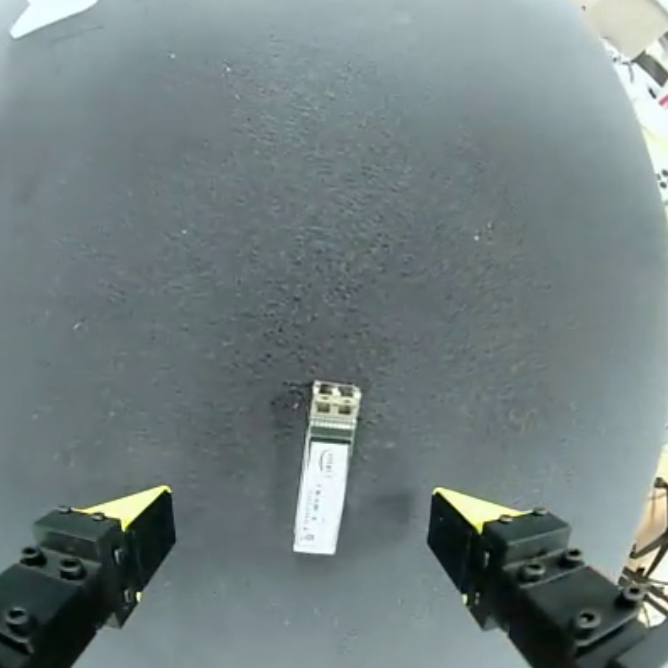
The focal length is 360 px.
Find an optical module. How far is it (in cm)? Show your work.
Location: (321, 488)
Edge pixels: (303, 466), (348, 472)
Span in pixels = sqrt((348 - 303)^2 + (472 - 466)^2) = 45 px
Real span: about 1.3 cm
Depth = focal length * real span / span in pixels = 360 * 1.3 / 45 = 10.4 cm
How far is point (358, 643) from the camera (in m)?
0.103
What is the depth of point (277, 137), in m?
0.104
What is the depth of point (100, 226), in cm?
10.3
